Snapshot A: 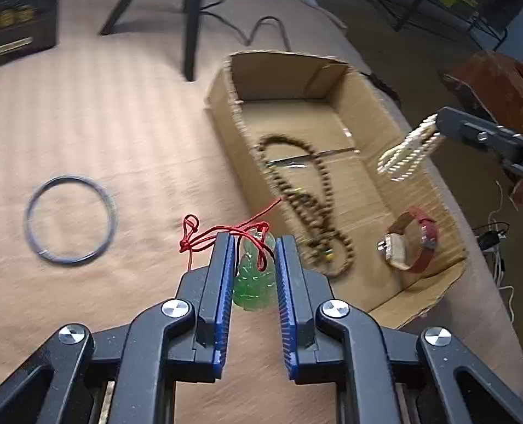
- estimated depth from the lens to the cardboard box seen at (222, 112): 11.1 in
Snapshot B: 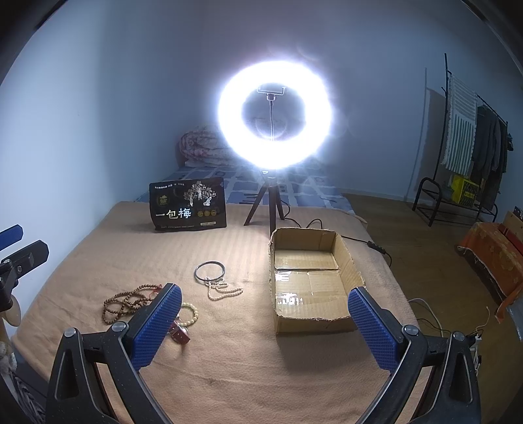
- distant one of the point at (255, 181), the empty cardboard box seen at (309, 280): The point at (255, 181)
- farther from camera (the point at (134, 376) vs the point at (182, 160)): The point at (182, 160)
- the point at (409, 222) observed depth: 56.0 in
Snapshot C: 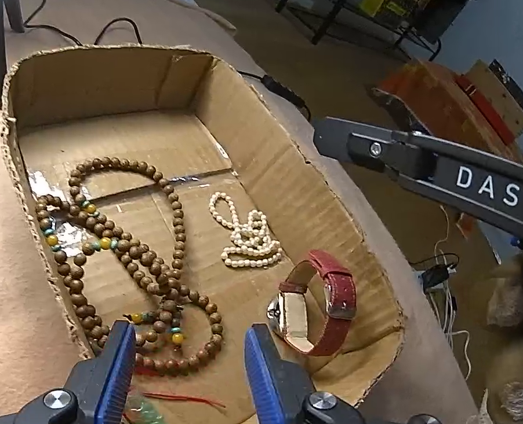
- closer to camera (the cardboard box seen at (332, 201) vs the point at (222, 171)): The cardboard box seen at (332, 201)
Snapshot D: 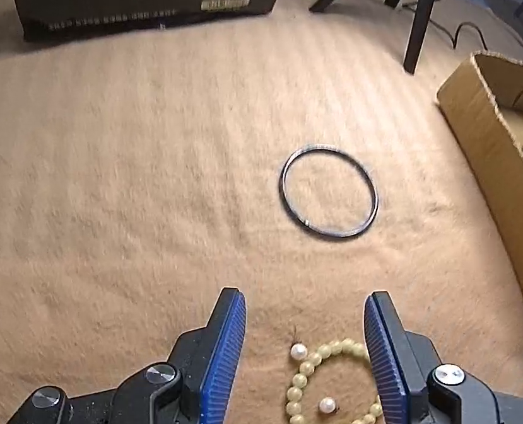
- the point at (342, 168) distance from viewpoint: 10.7 in
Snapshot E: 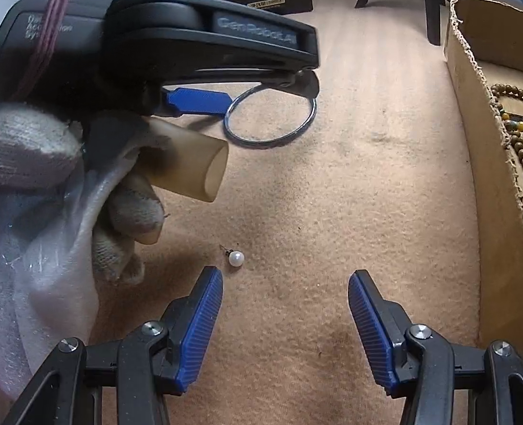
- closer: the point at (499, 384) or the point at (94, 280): The point at (499, 384)
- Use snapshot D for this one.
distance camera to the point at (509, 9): 60.7 in
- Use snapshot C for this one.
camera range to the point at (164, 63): 10.1 in
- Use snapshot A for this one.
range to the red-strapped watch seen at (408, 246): 12.8 in
